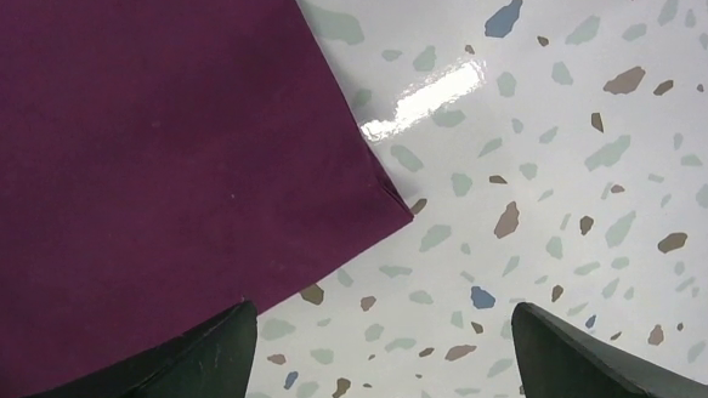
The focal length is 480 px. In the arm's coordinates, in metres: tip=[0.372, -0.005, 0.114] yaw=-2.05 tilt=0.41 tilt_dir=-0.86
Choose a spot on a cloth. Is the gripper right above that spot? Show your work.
Cloth: pixel (186, 170)
Where the gripper would land: (353, 194)
Gap right in the picture: about -0.077 m
Gap up in the picture: about 0.018 m
Picture right, in the arm's axes = (cos(yaw), sin(yaw)) = (cos(-2.05), sin(-2.05)) = (-0.461, -0.887)
Picture up, in the arm's axes = (-sin(yaw), cos(yaw)) = (0.887, -0.461)
Move = gap right * picture right + gap up * picture up = -0.077 * (-0.461, -0.887) + 0.018 * (0.887, -0.461) = (0.051, 0.060) m
Goal = tip + move = (0.372, -0.005) + (0.051, 0.060) = (0.423, 0.055) m
Distance to move = sqrt(0.051^2 + 0.060^2) = 0.079 m
Lined up (within 0.02 m)? 0.079 >= 0.02, so no
